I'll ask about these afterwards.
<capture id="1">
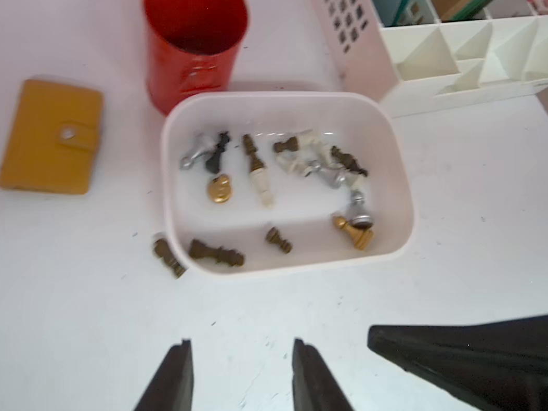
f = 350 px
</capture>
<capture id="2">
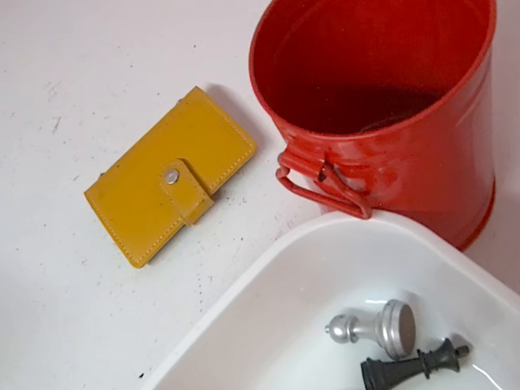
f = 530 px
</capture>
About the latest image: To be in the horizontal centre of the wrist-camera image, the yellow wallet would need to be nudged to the right.
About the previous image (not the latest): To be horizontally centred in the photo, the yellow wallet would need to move right.
